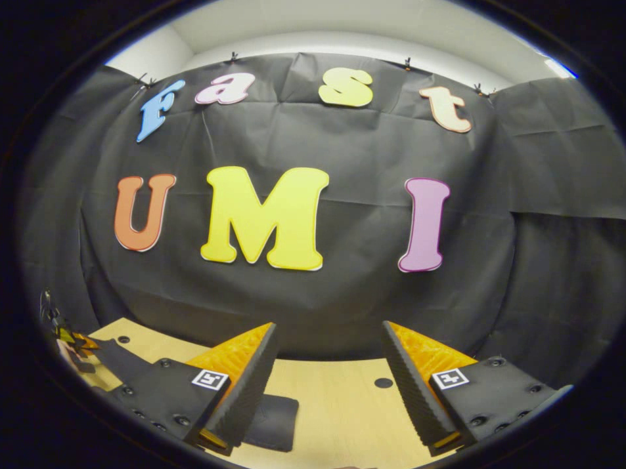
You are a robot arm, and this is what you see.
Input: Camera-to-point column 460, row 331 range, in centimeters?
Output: The depth is 57.5 cm.
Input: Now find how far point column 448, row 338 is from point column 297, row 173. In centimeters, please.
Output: Approximately 83.0 cm.
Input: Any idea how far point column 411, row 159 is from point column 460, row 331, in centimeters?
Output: I'd say 72.6 cm.
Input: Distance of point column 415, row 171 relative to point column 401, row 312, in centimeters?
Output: Close to 48.9 cm.
